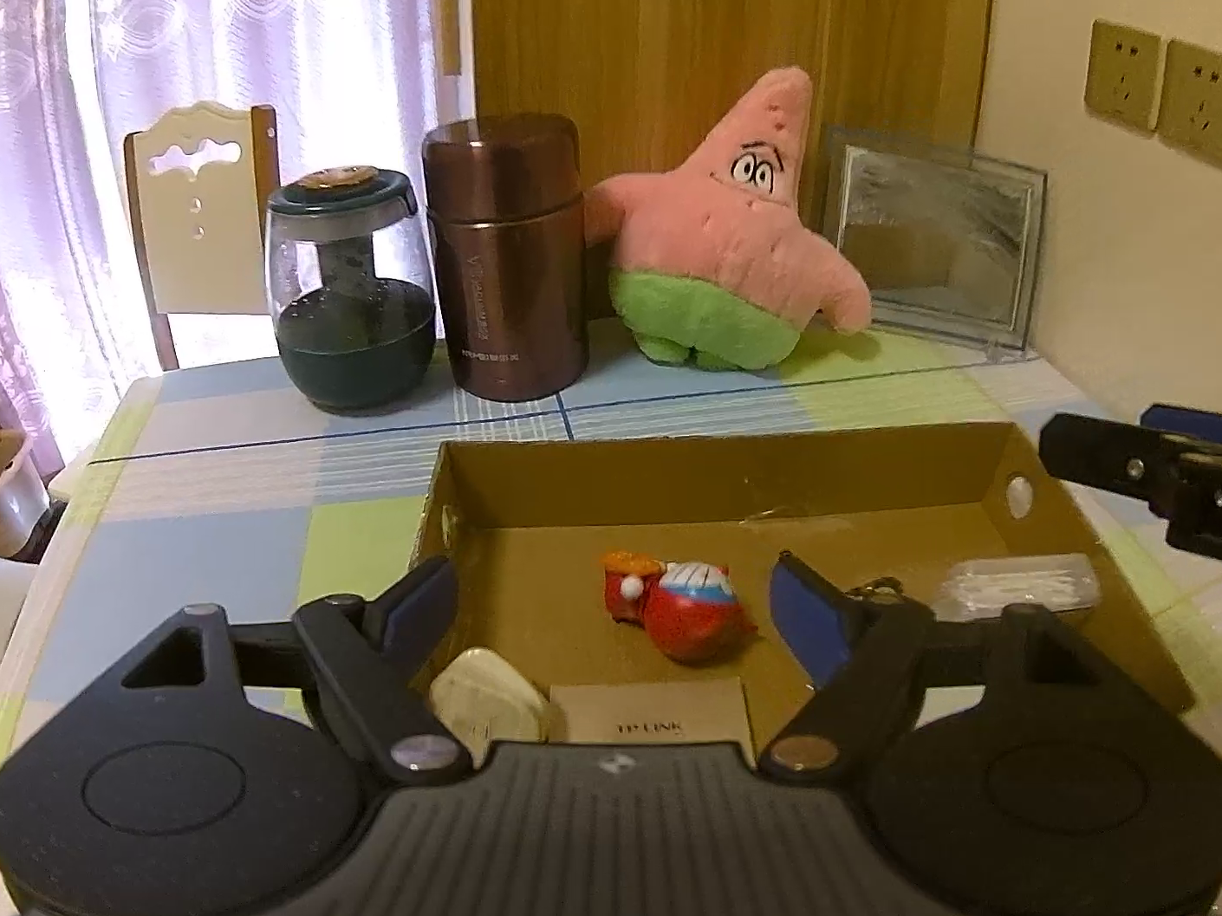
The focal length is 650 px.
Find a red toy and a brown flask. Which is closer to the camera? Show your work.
Red toy: at (688, 608), depth ≈ 27.1 cm
Brown flask: at (505, 217), depth ≈ 40.3 cm
Comparison: 27.1 < 40.3
Closer: red toy
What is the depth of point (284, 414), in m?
0.45
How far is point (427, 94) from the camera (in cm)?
115.0
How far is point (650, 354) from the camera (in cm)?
50.4
